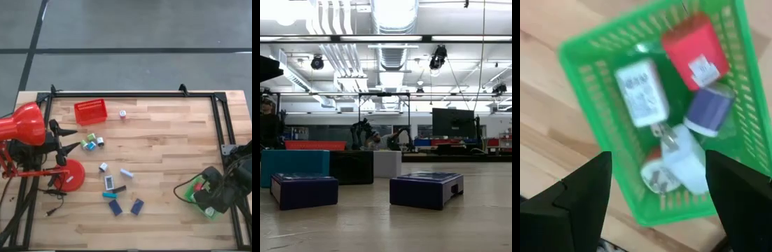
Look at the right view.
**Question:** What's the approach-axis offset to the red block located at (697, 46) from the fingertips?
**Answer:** around 5.6 cm

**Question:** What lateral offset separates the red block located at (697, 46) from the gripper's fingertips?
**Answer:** right 2.5 cm

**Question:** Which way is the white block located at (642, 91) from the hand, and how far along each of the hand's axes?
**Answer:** left 1.0 cm / up 2.0 cm / forward 6.6 cm

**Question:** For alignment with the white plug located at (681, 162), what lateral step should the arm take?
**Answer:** right 2.0 cm

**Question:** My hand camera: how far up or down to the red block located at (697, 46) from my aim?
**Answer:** up 5.1 cm

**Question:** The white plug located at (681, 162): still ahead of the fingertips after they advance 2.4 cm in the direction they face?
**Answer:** yes

